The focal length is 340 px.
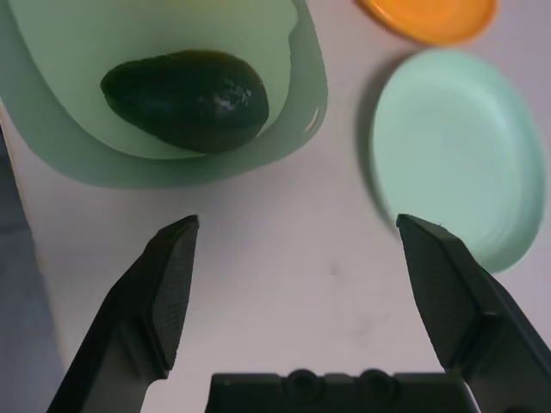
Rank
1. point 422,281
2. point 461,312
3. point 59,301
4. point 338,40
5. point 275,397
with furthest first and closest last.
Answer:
point 338,40, point 59,301, point 422,281, point 461,312, point 275,397

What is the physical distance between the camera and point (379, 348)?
0.839 ft

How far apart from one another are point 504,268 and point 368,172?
0.140m

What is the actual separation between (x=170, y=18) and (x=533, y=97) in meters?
0.340

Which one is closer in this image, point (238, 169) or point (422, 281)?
point (422, 281)

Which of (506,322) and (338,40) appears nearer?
(506,322)

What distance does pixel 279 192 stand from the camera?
0.250 metres

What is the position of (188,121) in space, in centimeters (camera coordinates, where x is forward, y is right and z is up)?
(18.4, -4.4, 4.6)

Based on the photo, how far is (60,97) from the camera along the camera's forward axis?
21.3 cm

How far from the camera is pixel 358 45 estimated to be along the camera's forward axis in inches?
11.11

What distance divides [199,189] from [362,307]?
150 mm

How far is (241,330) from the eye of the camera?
9.17 inches

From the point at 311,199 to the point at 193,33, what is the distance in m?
0.146

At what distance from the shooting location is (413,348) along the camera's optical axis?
26.3 centimetres

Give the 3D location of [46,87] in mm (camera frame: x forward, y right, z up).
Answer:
(213, -142, 76)

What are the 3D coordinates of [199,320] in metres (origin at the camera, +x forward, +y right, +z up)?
(0.227, -0.048, -0.077)

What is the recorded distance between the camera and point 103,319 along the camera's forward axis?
0.077 meters

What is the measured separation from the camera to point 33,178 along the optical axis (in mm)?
208

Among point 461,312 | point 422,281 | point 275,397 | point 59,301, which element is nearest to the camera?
point 275,397

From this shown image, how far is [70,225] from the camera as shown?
0.693 ft

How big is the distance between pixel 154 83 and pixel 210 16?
10.1cm

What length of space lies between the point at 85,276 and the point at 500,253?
32.2cm
